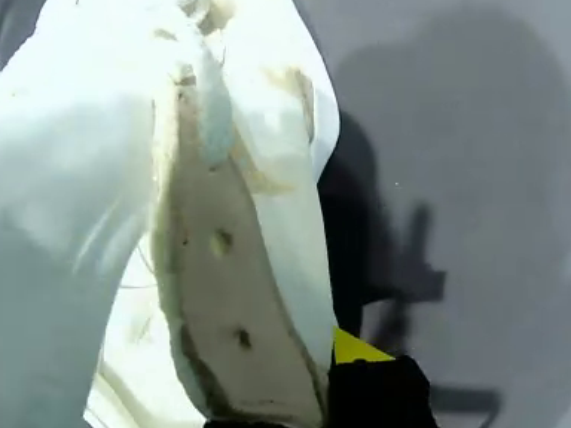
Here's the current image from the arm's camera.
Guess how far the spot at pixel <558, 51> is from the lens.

approx. 109 millimetres

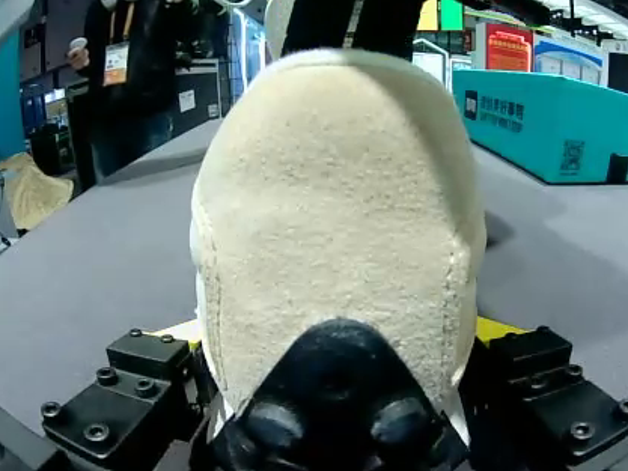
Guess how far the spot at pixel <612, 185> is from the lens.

approx. 308 millimetres

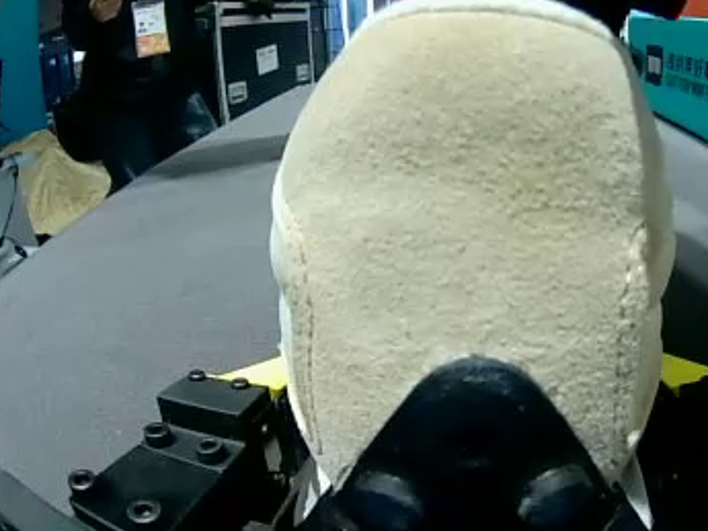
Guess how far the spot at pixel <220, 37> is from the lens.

approx. 1783 millimetres

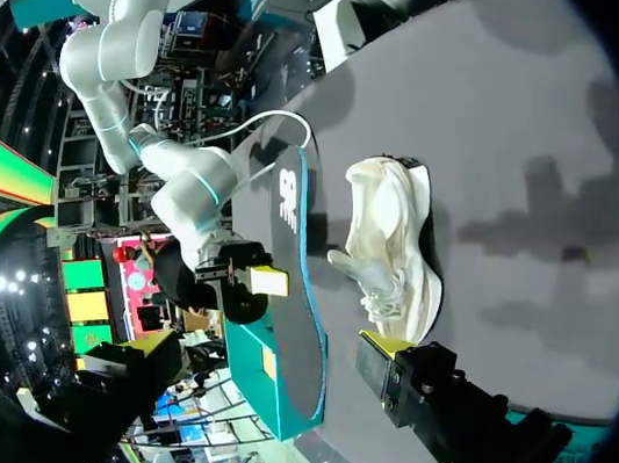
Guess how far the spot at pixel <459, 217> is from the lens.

approx. 298 millimetres

